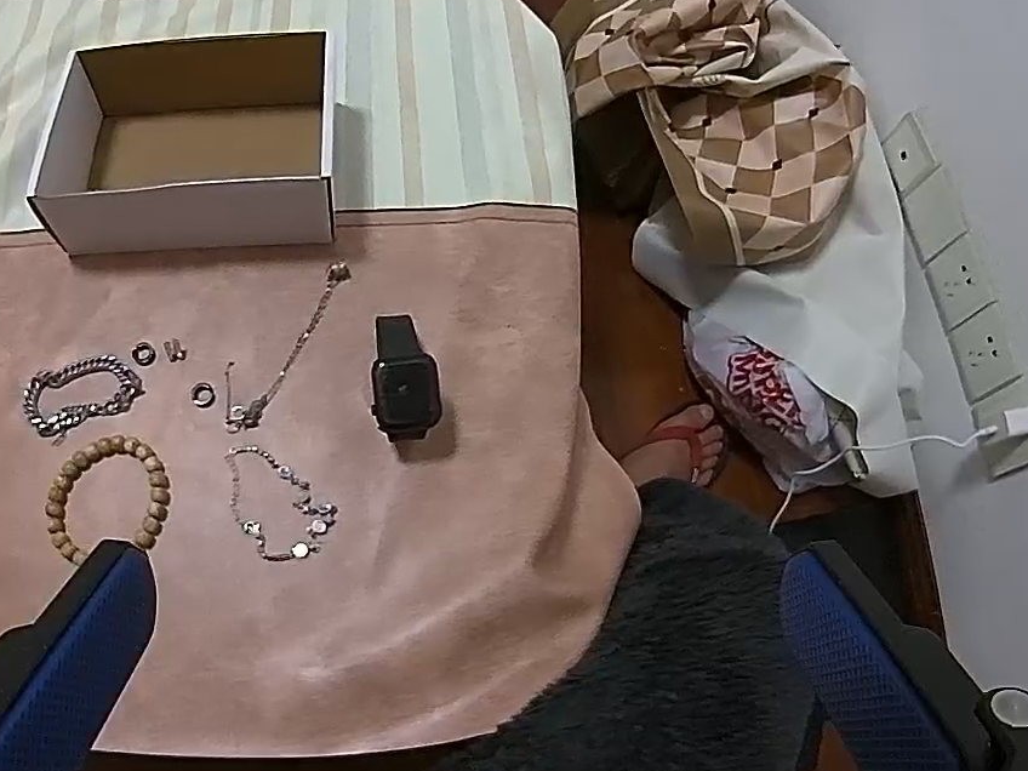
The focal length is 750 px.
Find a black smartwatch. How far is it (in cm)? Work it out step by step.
Location: (403, 370)
Edge pixels: (398, 316), (411, 440)
Size in the image = sqrt((411 - 398)^2 + (440 - 316)^2) = 125 px
Actual size: about 6.9 cm
Depth = focal length * actual size / size in the image = 750 * 6.9 / 125 = 41.4 cm
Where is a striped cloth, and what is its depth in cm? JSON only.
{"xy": [450, 75], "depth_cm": 52.5}
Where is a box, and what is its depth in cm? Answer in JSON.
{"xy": [167, 141], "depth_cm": 47.6}
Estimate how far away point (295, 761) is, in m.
0.340
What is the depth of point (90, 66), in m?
0.432
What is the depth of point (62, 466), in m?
0.381
